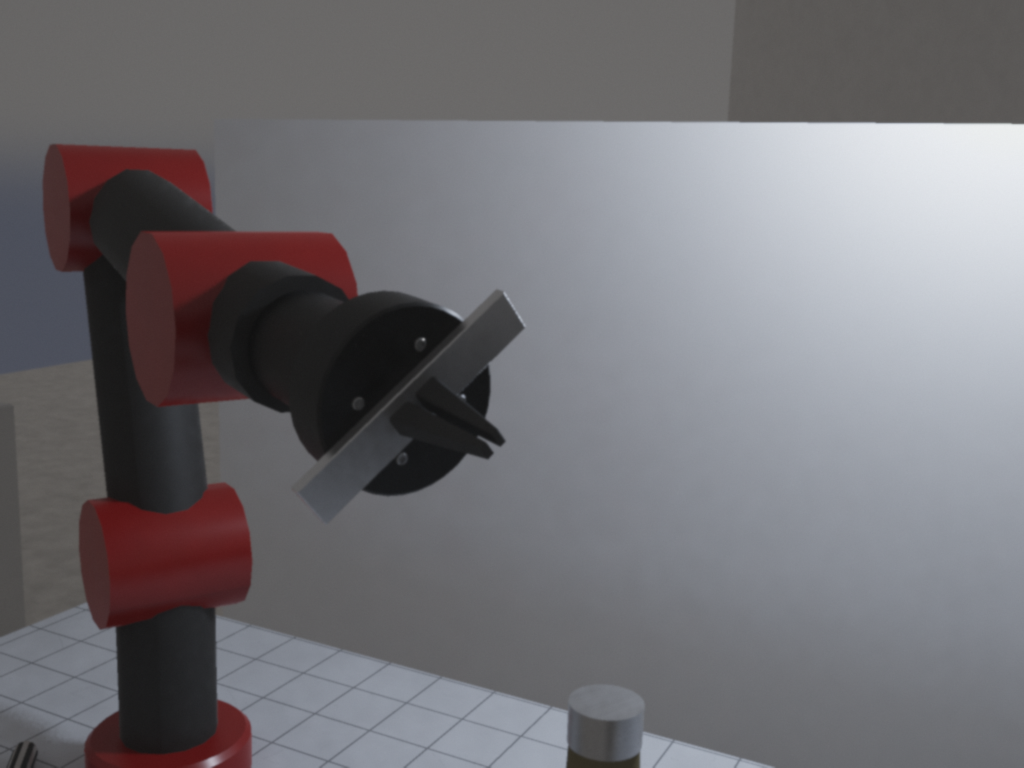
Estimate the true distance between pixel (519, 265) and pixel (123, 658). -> 19.9 inches
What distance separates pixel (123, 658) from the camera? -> 29.4 inches
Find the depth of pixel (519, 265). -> 41.2 inches
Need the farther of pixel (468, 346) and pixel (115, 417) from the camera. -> pixel (115, 417)
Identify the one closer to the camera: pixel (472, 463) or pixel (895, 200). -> pixel (895, 200)
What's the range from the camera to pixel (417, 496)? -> 45.0 inches
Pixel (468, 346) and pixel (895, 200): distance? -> 22.4 inches
